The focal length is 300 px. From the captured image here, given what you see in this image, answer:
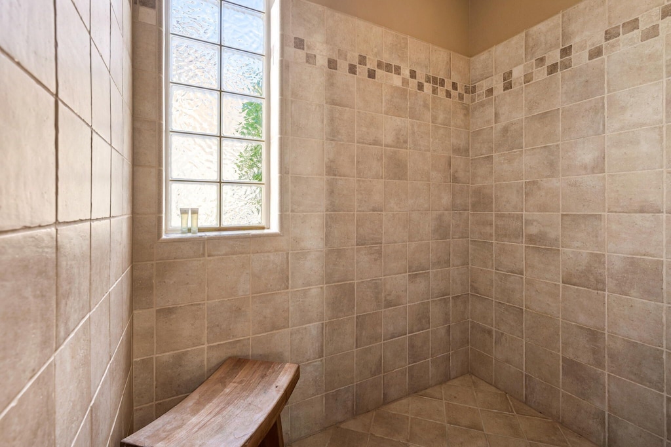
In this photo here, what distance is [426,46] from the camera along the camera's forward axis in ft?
6.75

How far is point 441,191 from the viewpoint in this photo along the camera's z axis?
2.11m

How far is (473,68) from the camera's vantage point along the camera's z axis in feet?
7.33

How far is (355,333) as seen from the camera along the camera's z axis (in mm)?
1796

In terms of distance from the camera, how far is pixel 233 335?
146cm

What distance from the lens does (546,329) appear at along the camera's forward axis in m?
1.78

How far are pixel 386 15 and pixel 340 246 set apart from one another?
1.50m

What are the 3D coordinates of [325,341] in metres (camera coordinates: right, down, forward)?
(-0.05, 0.67, 1.71)

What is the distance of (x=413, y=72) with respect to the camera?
200 centimetres

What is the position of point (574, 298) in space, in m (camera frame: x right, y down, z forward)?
(1.33, 0.42, 1.66)

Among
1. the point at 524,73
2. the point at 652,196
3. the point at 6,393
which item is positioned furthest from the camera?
the point at 524,73

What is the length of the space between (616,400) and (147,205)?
2434 millimetres

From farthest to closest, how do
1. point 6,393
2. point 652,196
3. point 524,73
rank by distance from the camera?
point 524,73, point 652,196, point 6,393

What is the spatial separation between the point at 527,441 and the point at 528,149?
1.66 m

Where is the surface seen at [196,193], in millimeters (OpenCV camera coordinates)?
(-699, -150, 1496)

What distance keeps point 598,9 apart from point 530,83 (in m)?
0.42

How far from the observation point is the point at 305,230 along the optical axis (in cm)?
164

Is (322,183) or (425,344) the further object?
(425,344)

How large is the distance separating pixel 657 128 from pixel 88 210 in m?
2.18

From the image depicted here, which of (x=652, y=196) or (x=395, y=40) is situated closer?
(x=652, y=196)

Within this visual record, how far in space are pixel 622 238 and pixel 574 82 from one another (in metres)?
0.89

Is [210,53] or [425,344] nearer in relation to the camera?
[210,53]

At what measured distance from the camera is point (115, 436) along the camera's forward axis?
2.96 ft
